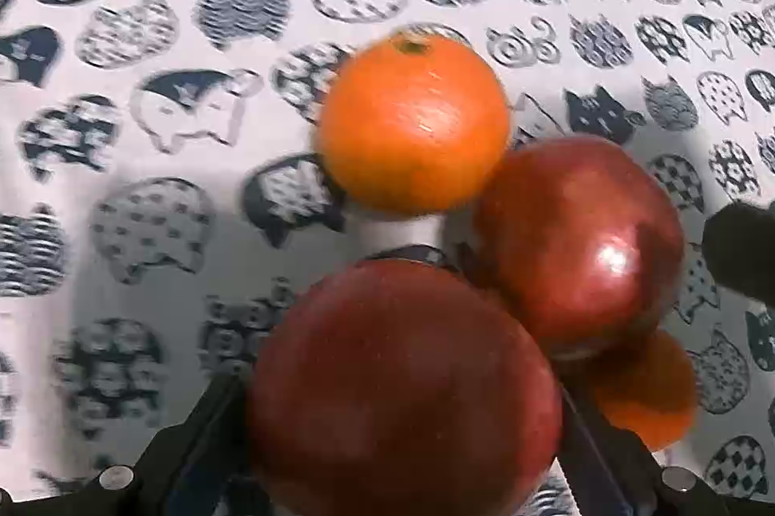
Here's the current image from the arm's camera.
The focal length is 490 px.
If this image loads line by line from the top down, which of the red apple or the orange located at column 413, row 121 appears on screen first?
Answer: The orange.
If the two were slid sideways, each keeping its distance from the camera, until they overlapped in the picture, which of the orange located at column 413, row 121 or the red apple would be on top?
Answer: The red apple.
